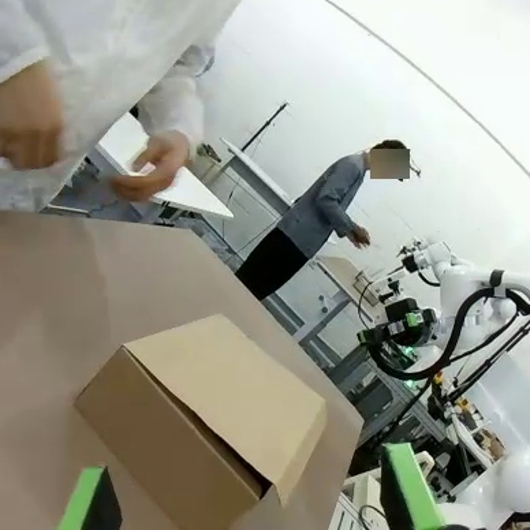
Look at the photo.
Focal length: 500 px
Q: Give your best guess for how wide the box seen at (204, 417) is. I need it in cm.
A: 19.8 centimeters.
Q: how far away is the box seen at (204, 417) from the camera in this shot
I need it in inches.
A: 16.5 inches.
